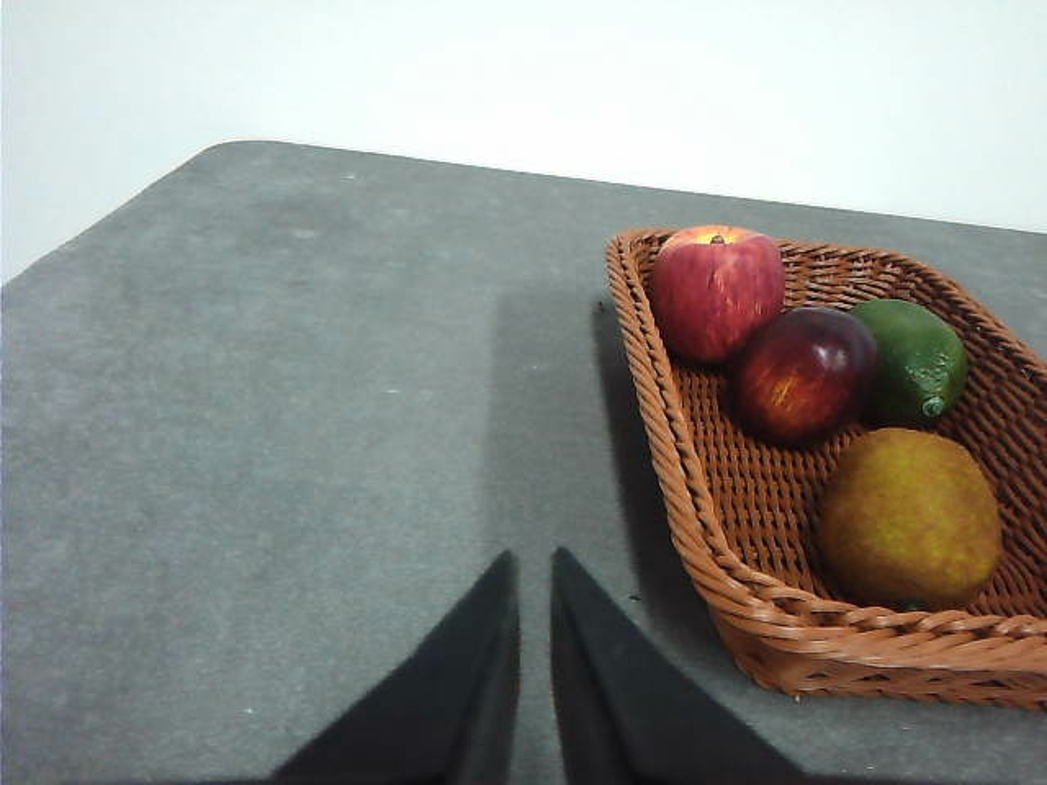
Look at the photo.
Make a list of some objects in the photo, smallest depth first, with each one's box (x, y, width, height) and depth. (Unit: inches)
1. yellow-brown round fruit: [816, 428, 185, 182]; 9.8 in
2. brown wicker basket: [607, 229, 440, 481]; 12.0 in
3. red apple: [728, 307, 149, 139]; 12.6 in
4. green avocado: [851, 299, 117, 128]; 13.4 in
5. red apple: [649, 226, 136, 137]; 14.3 in

